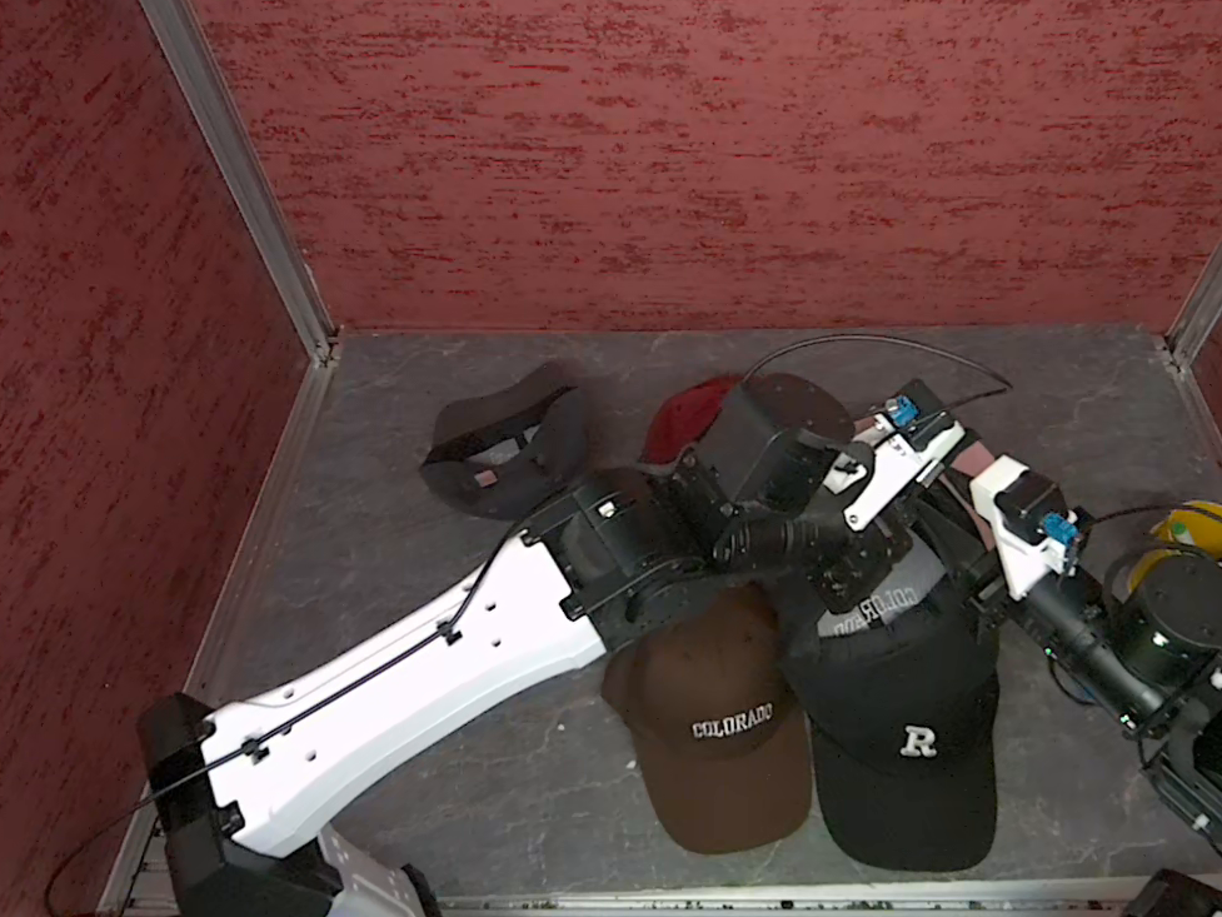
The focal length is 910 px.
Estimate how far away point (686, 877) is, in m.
0.811
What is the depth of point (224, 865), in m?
0.382
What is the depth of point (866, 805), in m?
0.845
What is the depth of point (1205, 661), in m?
0.486
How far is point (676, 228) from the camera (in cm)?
112.2
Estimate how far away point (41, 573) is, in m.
0.757
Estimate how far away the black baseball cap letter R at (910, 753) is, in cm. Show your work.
Real size ≈ 18.1 cm
Edges: (818, 753), (1002, 753)
Size in the image = 1002 - 818 = 184 px
Distance from the camera = focal length · real size / size in the image = 910 · 18.1 / 184 = 89.5 cm
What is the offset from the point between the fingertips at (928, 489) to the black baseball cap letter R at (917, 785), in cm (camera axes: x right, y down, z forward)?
3.4, 29.0, 18.8
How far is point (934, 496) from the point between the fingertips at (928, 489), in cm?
2.5
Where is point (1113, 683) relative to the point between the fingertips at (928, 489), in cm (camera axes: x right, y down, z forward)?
8.6, 10.9, -11.1
